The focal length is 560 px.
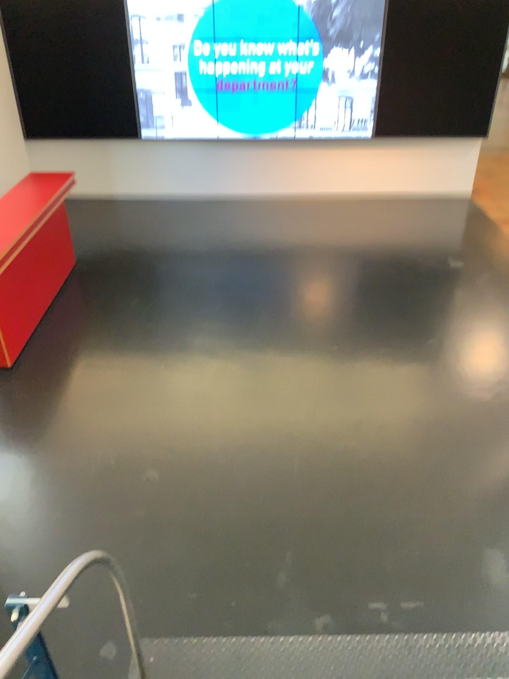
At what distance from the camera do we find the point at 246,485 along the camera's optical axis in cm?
359

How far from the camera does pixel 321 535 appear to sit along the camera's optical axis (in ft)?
10.7

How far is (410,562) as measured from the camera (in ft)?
10.2

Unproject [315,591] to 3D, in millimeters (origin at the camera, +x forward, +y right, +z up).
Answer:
(2945, 324, -1354)

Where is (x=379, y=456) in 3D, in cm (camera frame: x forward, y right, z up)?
(380, 85, -84)

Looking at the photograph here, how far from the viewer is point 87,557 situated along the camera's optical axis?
1.70 meters

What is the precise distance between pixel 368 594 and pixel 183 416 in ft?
5.95

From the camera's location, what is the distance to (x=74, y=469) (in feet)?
12.1

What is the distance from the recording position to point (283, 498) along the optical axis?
3498 millimetres

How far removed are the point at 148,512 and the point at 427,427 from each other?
6.66 ft

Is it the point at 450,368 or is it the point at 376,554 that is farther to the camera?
the point at 450,368

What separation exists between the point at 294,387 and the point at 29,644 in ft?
10.2

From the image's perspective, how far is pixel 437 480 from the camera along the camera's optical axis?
3615 mm

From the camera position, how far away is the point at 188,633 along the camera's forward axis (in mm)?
2629

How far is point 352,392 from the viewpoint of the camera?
14.5 feet

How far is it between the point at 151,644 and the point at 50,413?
2.08 metres

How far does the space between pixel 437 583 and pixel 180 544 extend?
1413 mm

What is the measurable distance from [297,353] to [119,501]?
6.80ft

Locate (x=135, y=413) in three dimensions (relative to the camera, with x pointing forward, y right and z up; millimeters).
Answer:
(4168, -874, -603)
